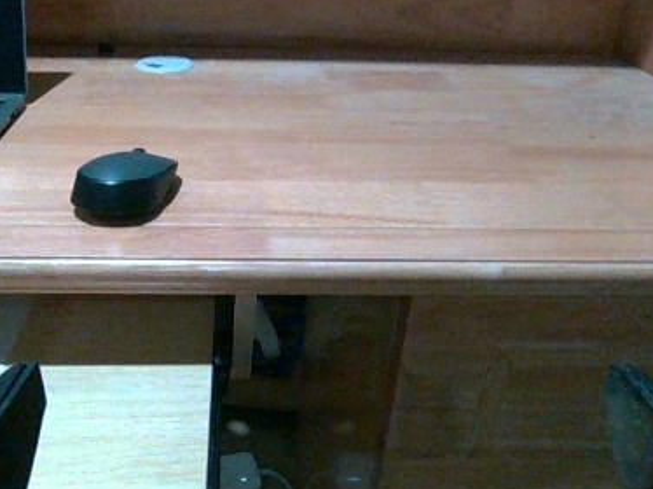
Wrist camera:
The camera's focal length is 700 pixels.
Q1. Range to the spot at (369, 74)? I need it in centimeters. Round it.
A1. Around 77cm.

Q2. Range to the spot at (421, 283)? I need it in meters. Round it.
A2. Around 0.43m.

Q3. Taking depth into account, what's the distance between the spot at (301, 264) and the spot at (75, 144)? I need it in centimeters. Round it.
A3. 25cm

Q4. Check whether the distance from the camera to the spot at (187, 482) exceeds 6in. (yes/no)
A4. Yes

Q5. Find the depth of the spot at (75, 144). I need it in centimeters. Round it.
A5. 55cm from the camera.

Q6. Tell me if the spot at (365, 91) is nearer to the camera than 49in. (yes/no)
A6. Yes

